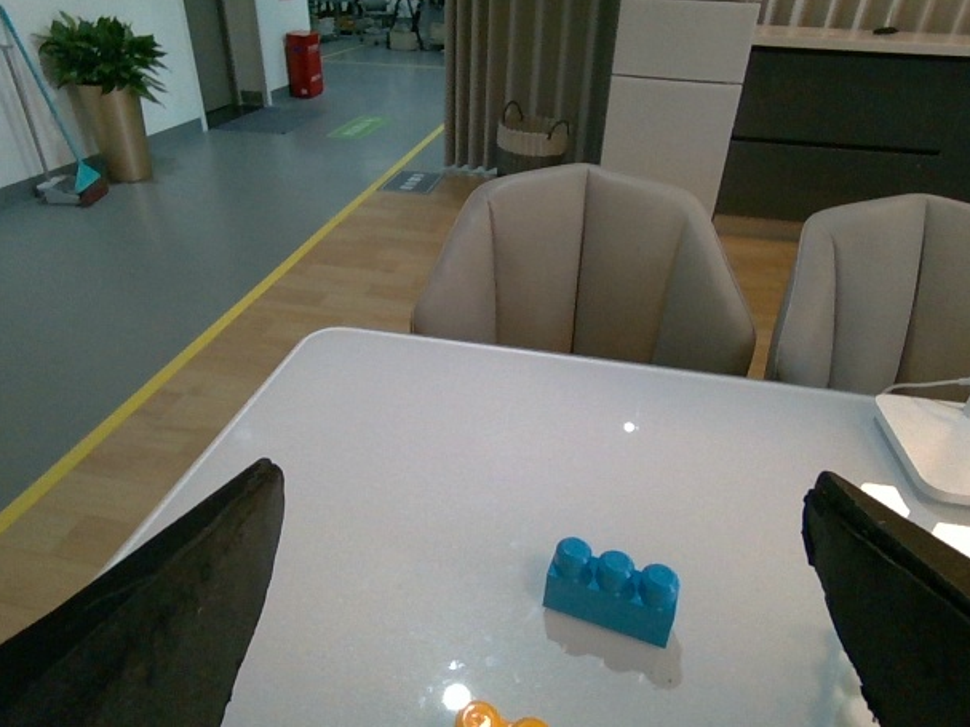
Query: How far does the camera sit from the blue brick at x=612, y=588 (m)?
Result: It's 0.447m away.
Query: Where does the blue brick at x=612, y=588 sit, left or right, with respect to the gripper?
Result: The answer is right.
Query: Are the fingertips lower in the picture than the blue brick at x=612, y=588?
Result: No.
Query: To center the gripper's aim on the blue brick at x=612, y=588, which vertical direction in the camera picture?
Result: Down, in the camera frame.
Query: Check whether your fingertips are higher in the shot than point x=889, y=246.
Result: No.
